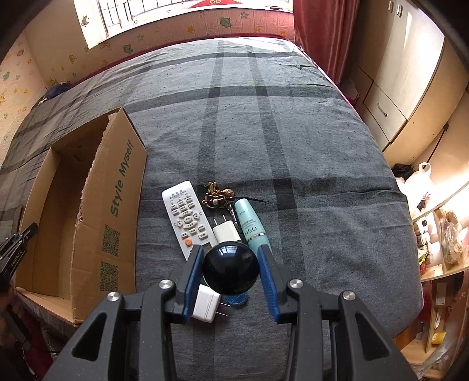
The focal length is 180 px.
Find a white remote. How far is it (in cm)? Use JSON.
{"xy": [191, 225], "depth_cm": 23.0}
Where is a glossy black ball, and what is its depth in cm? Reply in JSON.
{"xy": [230, 270], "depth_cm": 10.1}
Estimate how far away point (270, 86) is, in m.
0.393
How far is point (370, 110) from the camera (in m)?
0.766
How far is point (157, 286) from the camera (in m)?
0.072
